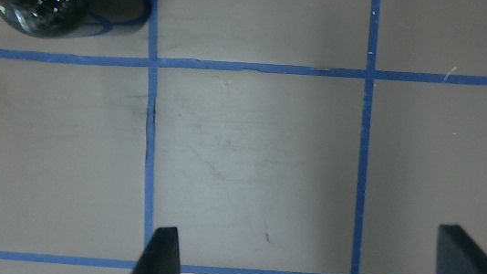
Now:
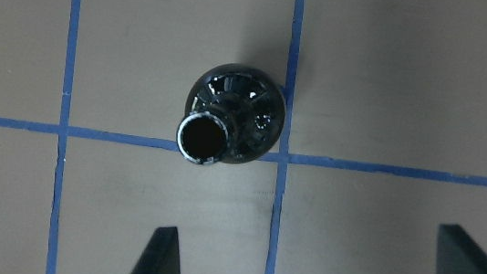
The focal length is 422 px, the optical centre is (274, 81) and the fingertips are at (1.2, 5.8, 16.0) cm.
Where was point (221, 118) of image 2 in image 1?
out of view
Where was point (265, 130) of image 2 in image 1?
[70, 2]
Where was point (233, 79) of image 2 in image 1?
out of view
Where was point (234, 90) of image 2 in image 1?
out of view
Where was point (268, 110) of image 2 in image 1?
out of view
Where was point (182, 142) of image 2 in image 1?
out of view
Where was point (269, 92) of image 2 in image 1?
out of view
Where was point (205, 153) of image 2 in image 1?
out of view
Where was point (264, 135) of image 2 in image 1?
[69, 7]
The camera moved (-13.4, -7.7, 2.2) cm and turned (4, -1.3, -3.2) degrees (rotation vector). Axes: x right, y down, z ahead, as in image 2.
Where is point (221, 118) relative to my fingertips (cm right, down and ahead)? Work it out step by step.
Match in image 1: out of view, so can't triangulate
Depth ≈ 22.6 cm
Right of the camera = (x - centre x) · depth / focal length = (221 - 274) · 22.6 / 422 = -2.8 cm
Down from the camera = (y - centre y) · depth / focal length = (118 - 81) · 22.6 / 422 = 2.0 cm
Offset = (right, down, depth) - fingertips = (-2.8, 2.0, 22.6) - (1.2, 5.8, 16.0) = (-4.0, -3.8, 6.6) cm
Between the fingers? no
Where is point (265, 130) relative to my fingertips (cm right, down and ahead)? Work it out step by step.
Match in image 1: (70, 2)
Lens distortion: small
Without the rotation = (70, 2) rotated by (-4, 1.3, 3.2) degrees = (88, 22)
Parallax in x = 88 - 265 = -177 px
Pixels from centre = 88 - 274 = -186 px
Depth = (focal length · move right - pixels from centre · move ahead) / parallax = (422 · (-13.4) - (-186) · 2.2) / (-177) = (-5654.8 - (-409.2)) / (-177) = -5245.6 / (-177) = 29.6 cm
Right of the camera = (x - centre x) · depth / focal length = (265 - 274) · 29.6 / 422 = -0.6 cm
Down from the camera = (y - centre y) · depth / focal length = (130 - 81) · 29.6 / 422 = 3.4 cm
Offset = (right, down, depth) - fingertips = (-0.6, 3.4, 29.6) - (1.2, 5.8, 16.0) = (-1.8, -2.4, 13.6) cm
Between the fingers? no
